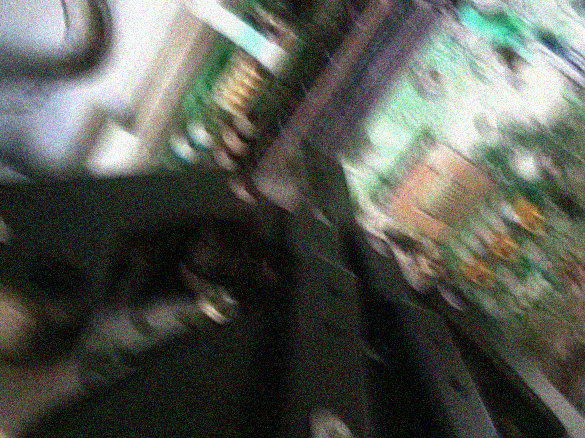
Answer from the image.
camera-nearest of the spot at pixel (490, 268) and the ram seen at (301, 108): the ram seen at (301, 108)
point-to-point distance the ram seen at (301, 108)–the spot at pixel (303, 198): 3 in
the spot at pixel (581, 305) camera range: 11 in
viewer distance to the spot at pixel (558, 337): 12 in
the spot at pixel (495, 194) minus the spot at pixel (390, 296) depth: 6 in
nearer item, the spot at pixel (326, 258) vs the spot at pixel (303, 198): the spot at pixel (326, 258)
